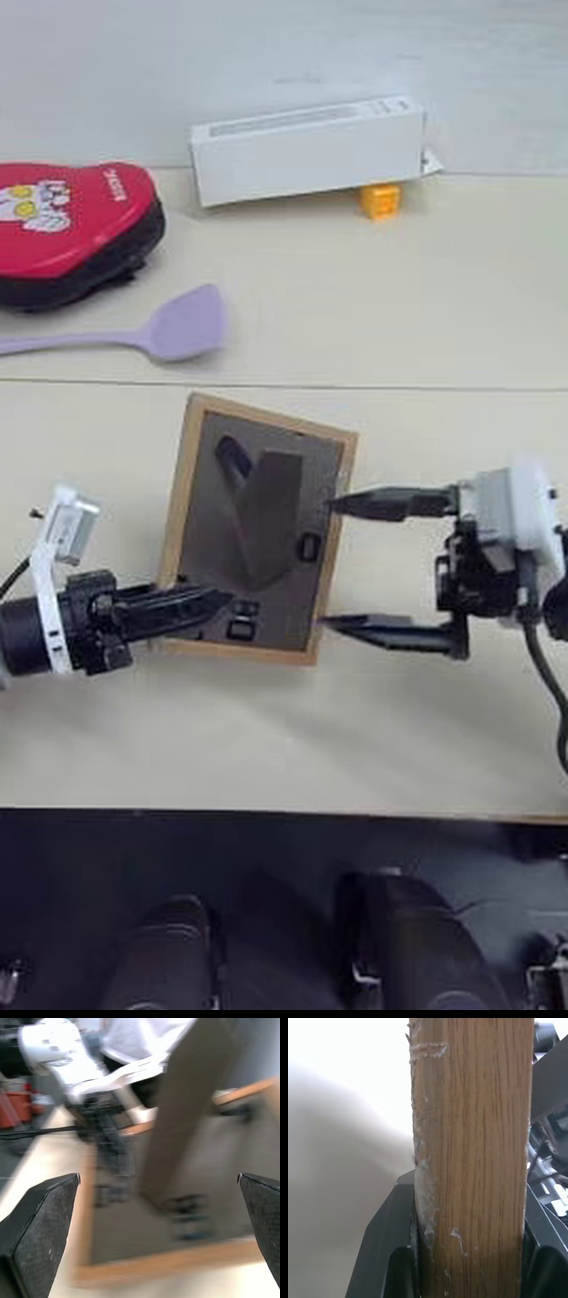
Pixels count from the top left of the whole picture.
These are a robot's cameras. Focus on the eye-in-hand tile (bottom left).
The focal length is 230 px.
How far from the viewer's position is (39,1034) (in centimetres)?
26.2

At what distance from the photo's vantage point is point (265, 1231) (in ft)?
0.258

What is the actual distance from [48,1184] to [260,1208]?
0.076m

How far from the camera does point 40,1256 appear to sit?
0.064 metres

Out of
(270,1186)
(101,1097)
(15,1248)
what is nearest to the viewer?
(15,1248)

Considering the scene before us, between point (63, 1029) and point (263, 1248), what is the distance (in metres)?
0.288

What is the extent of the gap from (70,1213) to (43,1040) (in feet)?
0.805

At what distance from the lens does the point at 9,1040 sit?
26.8 centimetres

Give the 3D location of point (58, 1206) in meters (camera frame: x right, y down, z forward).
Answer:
(-0.028, 0.017, 0.078)

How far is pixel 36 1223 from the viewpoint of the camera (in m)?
0.064

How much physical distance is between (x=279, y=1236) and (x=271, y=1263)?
1.3 cm

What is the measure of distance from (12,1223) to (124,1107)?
0.591 ft

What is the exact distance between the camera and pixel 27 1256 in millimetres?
58

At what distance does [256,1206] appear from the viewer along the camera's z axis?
0.086m

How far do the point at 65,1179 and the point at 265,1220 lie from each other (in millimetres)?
76

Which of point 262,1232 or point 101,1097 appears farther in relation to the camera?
point 101,1097

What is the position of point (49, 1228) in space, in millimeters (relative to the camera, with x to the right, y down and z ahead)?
(-28, 22, 70)

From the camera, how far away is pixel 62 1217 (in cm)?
8.2

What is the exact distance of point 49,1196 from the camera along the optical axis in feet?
0.238

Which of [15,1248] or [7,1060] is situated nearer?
[15,1248]

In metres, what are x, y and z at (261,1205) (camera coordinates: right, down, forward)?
(0.044, 0.017, 0.082)

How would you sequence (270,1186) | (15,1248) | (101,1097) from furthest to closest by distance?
1. (101,1097)
2. (270,1186)
3. (15,1248)

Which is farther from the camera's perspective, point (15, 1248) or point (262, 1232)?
point (262, 1232)
